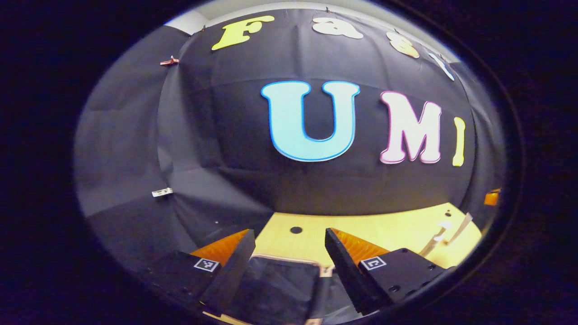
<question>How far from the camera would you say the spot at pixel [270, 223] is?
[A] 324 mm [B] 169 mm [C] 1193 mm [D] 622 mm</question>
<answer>D</answer>
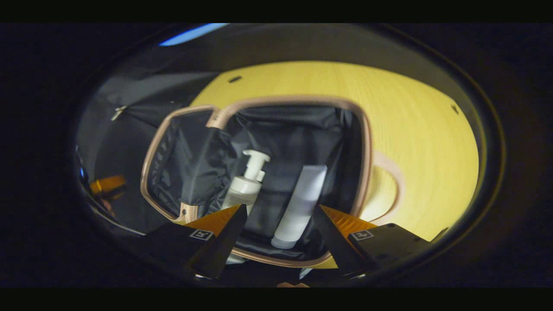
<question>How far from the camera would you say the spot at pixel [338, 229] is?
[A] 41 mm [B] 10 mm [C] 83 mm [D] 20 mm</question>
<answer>C</answer>
